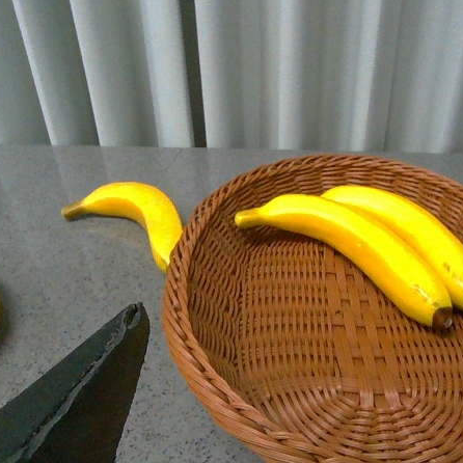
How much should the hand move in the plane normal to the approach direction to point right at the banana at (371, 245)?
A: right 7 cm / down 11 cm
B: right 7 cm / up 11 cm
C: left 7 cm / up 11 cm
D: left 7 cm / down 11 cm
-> A
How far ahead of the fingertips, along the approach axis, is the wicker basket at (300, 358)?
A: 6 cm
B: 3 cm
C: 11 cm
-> C
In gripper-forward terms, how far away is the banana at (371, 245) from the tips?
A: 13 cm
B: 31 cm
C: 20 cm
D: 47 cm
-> C
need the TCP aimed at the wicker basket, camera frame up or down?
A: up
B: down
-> B
